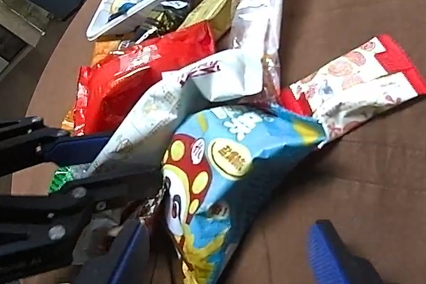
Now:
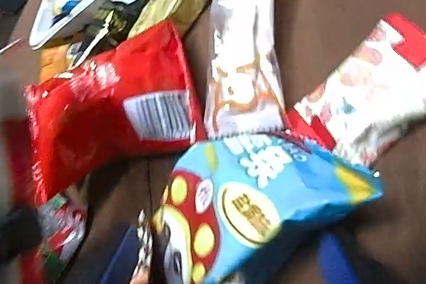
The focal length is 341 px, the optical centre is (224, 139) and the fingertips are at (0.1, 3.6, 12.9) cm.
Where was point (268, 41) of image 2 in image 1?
[273, 46]
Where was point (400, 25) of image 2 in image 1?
[385, 41]
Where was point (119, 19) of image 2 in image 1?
[168, 20]
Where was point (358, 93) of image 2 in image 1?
[338, 80]
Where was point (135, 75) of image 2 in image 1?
[174, 56]
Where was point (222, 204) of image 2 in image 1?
[211, 154]
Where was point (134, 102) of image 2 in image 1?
[170, 77]
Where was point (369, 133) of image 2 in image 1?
[339, 110]
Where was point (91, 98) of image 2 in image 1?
[136, 68]
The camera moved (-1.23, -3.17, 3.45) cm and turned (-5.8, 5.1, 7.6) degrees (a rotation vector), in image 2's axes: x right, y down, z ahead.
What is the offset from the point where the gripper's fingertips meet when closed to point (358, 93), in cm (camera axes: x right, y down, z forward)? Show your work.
In image 1: (338, 80)
Lens distortion: significant, but it mostly cancels in the depth
Without the rotation = (338, 80) rotated by (5.8, -5.1, -7.6) degrees = (297, 33)
Shift in x = 297 - 358 = -61 px
Pixels from centre = 297 - 224 = 73 px
Depth = (focal length * move right - pixels from centre * move ahead) / shift = (341 * (-1.23) - 73 * 3.45) / (-61) = (-419.43 - 251.85) / (-61) = -671.28 / (-61) = 11.0 cm
Right of the camera ~ 4.6 cm
Down from the camera ~ -1.6 cm
From the fingertips = (right, down, depth) - fingertips = (4.6, -1.6, 11.0) - (0.1, 3.6, 12.9) = (4.5, -5.2, -1.9) cm
Is that point where the fingertips would close? no
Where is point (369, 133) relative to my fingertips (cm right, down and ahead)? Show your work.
In image 1: (339, 110)
Lens distortion: significant, but it mostly cancels in the depth
Without the rotation = (339, 110) rotated by (5.8, -5.1, -7.6) degrees = (301, 63)
Shift in y = 63 - 133 = -70 px
Pixels from centre = 63 - 139 = -76 px
Depth = (focal length * move down - pixels from centre * move ahead) / shift = (341 * (-3.17) - (-76) * 3.45) / (-70) = (-1080.97 - (-262.2)) / (-70) = -818.77 / (-70) = 11.7 cm
Right of the camera ~ 5.3 cm
Down from the camera ~ -0.2 cm
From the fingertips = (right, down, depth) - fingertips = (5.3, -0.2, 11.7) - (0.1, 3.6, 12.9) = (5.2, -3.8, -1.2) cm
Is that point where the fingertips would close? no
